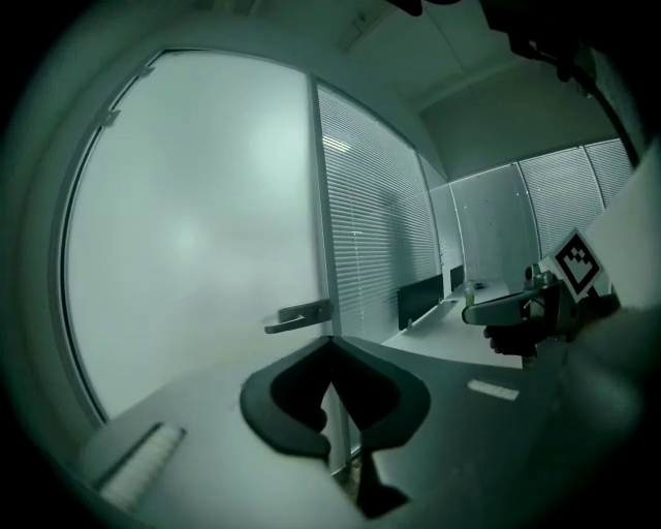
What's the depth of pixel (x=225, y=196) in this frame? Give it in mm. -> 389 mm from the camera.
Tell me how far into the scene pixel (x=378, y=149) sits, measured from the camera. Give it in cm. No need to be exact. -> Pixel (x=378, y=149) sits about 89 cm away.
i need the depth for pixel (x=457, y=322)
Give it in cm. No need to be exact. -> Approximately 71 cm.
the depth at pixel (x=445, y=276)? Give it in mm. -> 1300 mm or so.
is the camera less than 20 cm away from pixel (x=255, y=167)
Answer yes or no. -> No
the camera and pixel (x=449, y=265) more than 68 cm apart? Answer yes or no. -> Yes
